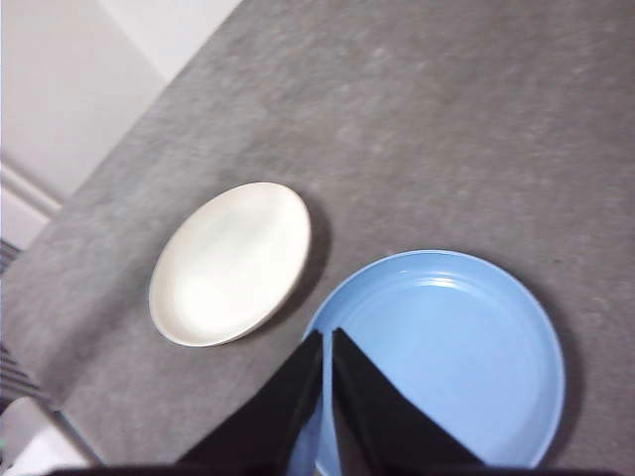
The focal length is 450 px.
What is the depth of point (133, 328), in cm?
52.3
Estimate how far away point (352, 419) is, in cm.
8.6
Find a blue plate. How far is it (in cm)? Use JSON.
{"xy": [446, 346], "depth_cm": 35.2}
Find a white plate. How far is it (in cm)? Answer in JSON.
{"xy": [230, 263], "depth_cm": 50.5}
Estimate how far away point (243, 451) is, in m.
0.069
